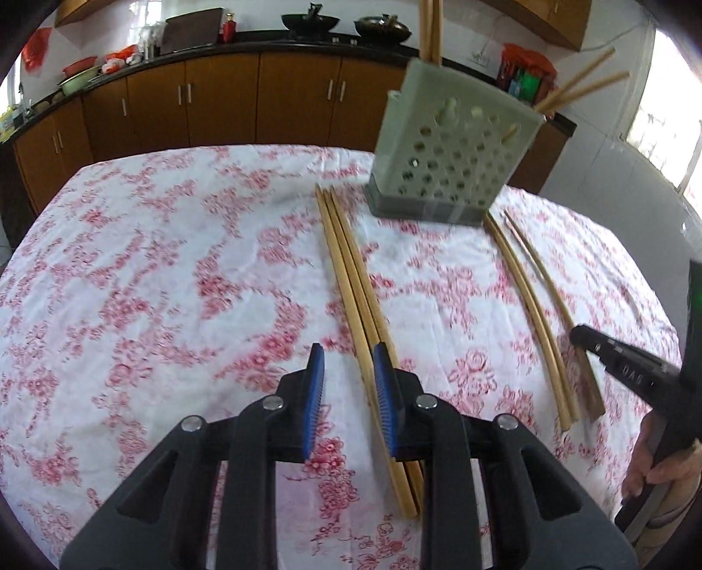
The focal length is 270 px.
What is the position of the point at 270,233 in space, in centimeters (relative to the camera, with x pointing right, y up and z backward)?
(-5.9, 3.9, -19.3)

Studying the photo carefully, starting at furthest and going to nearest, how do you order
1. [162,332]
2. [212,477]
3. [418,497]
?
[162,332] > [418,497] > [212,477]

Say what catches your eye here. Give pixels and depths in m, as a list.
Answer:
- table [153,280]: 0.147 m
- holder [452,166]: 0.196 m

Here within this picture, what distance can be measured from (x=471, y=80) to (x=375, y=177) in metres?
0.124

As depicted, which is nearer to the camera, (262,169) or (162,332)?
(162,332)

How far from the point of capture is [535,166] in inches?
52.47

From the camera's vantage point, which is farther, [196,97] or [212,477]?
[196,97]

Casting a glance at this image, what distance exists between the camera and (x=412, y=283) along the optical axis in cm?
18.7

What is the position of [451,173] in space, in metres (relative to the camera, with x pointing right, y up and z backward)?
(0.085, 0.095, -0.201)

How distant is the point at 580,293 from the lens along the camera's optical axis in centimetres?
23.1

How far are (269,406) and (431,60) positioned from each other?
0.201 metres

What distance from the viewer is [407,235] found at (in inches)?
8.79

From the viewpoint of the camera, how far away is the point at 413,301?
0.580ft

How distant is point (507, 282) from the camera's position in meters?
0.210

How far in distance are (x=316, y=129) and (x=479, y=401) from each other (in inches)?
52.50

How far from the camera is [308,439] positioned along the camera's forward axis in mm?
65

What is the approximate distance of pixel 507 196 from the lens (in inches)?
13.23

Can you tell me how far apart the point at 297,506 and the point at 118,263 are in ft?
0.656
